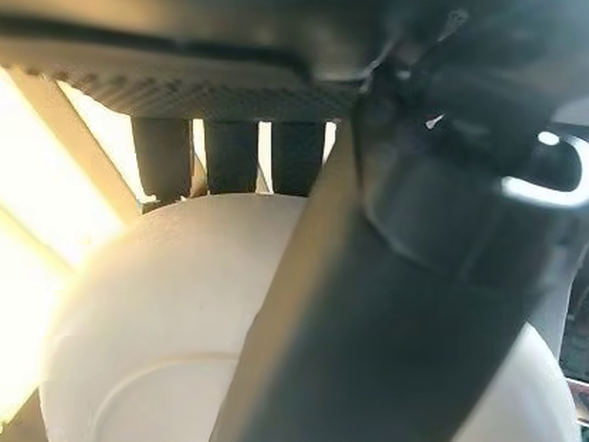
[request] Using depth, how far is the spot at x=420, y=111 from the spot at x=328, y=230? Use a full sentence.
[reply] Measured in 3D, the distance from the spot at x=420, y=111 to the spot at x=328, y=230 is 2.1cm.
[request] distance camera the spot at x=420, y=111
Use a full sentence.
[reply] The spot at x=420, y=111 lies at roughly 6.2cm from the camera.
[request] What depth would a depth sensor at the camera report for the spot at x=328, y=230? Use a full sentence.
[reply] The spot at x=328, y=230 has a depth from the camera of 6.5cm.
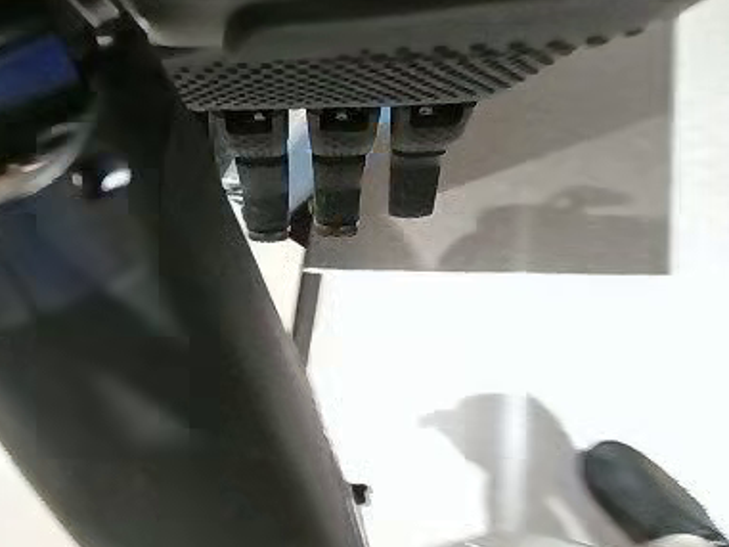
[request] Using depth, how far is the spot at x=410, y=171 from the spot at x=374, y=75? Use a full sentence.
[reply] Measured in 3D, the distance from the spot at x=410, y=171 to the spot at x=374, y=75 is 8.1cm.
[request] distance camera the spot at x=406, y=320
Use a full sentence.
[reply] The spot at x=406, y=320 lies at roughly 69.7cm from the camera.
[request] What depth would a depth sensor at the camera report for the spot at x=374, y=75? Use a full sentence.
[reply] The spot at x=374, y=75 has a depth from the camera of 7.7cm.
